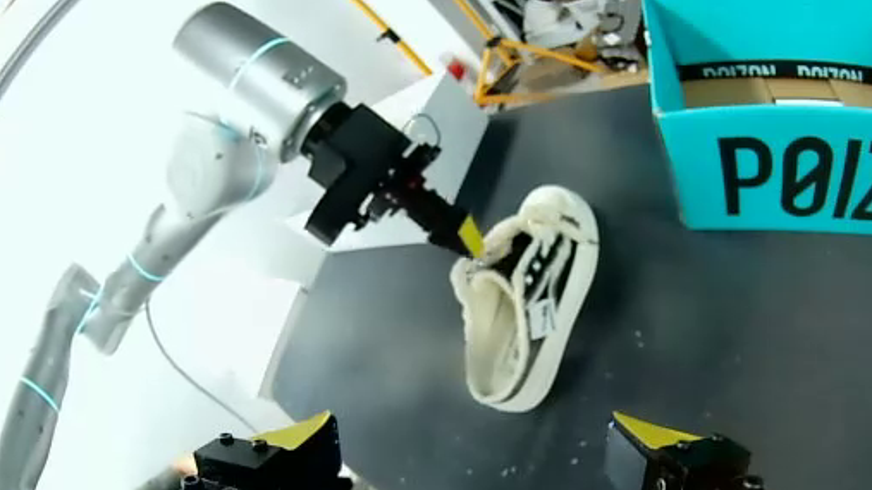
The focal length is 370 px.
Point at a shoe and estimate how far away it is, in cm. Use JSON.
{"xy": [520, 294], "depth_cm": 31.9}
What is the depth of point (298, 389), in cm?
65.9
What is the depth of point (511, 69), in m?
2.021
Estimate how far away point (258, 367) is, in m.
1.164
